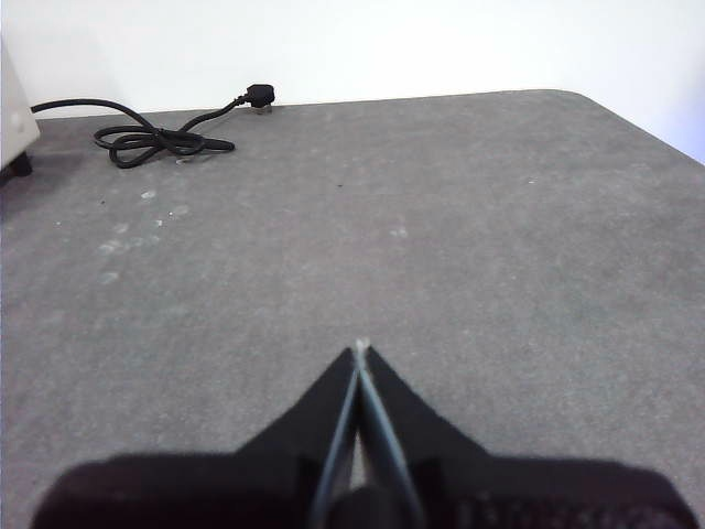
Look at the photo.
Taking depth into account, what's the distance between point (106, 196) and point (275, 88)?
A. 321 millimeters
B. 166 millimeters

A

As seen in the photo, which lies farther from the camera: point (340, 234) or point (106, 196)?
A. point (106, 196)
B. point (340, 234)

A

Hey, which is nearer the camera, point (549, 384) or point (641, 214)?
A. point (641, 214)
B. point (549, 384)

B

Report the depth difference of point (275, 88) with respect to point (629, 326).
A. 397 millimeters
B. 258 millimeters

A

